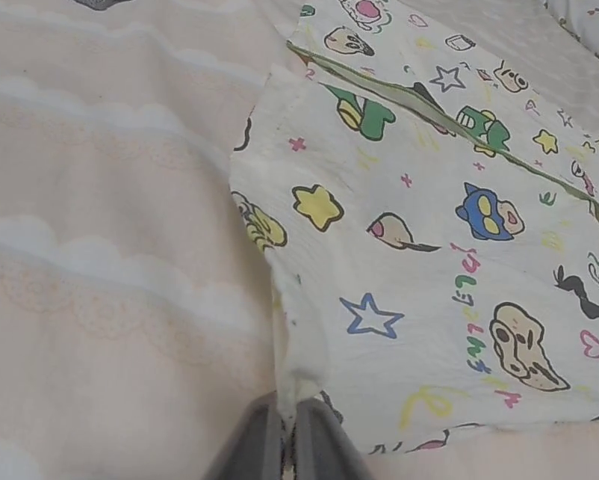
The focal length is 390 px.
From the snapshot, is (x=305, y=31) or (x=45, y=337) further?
(x=305, y=31)

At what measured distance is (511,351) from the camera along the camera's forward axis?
153 mm

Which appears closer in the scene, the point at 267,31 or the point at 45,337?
the point at 45,337

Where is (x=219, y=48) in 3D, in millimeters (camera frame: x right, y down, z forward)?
(-52, -125, 232)

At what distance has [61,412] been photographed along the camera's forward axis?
103 millimetres

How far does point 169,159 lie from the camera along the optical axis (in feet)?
0.557

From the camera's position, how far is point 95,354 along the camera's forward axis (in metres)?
0.116

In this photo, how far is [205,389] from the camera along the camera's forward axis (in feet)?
0.402

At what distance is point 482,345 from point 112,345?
0.140 meters

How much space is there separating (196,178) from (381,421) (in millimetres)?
123

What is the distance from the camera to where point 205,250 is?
0.495ft

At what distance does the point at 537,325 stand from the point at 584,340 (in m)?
0.036

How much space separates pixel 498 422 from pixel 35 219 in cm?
19.8

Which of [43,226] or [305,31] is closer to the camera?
[43,226]

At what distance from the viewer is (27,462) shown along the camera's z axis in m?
0.091

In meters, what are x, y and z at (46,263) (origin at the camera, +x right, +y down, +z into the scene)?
(-0.092, 0.010, 0.125)

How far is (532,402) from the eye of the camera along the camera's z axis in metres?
0.141

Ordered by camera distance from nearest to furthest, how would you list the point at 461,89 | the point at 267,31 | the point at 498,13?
the point at 267,31 < the point at 461,89 < the point at 498,13

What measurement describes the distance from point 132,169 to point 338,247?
3.77 inches

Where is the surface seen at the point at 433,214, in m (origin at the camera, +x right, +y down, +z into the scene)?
(0.071, -0.013, 0.198)

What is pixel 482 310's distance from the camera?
0.162 metres

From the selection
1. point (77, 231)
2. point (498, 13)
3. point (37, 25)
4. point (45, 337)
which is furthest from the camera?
point (498, 13)

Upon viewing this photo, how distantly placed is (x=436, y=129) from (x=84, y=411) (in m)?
0.235
